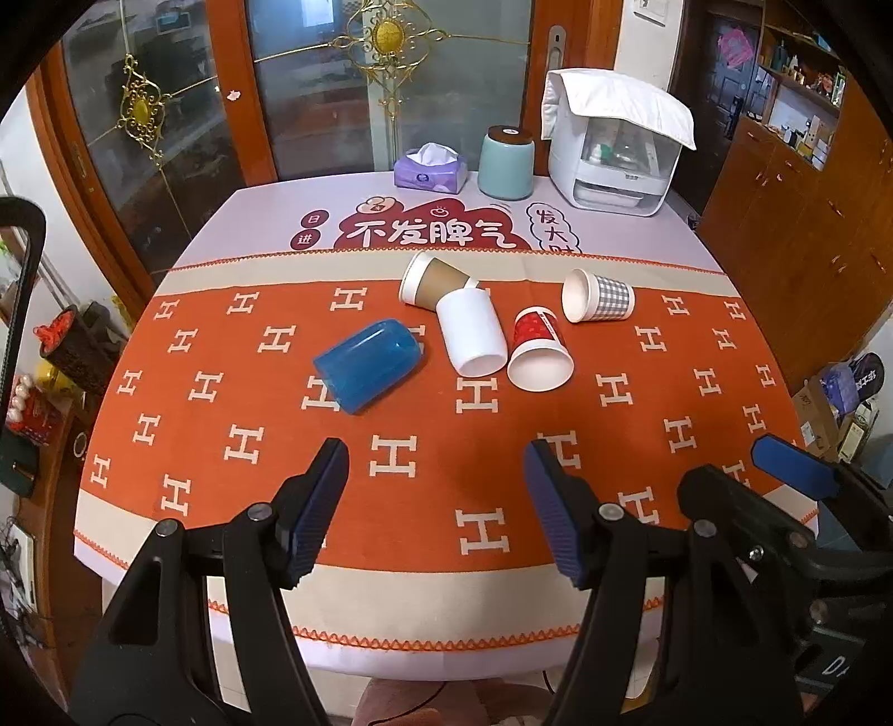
Work out how far the orange H-patterned cloth is from the camera's viewpoint. Answer in centimetres. Round it.
Answer:
28 centimeters
Tell me the width of the translucent blue cup in the real world. Answer in centimetres. Round it.
Answer:
7 centimeters
Need the translucent blue cup's length. Answer in centimetres. Round it.
Answer:
11 centimeters
Please give distance of the tissue box at (441, 177) from the white appliance at (618, 132). Answer in centimetres. Round it.
Answer:
38 centimeters
Which is further into the scene, the teal jar or the translucent blue cup?
Answer:
the teal jar
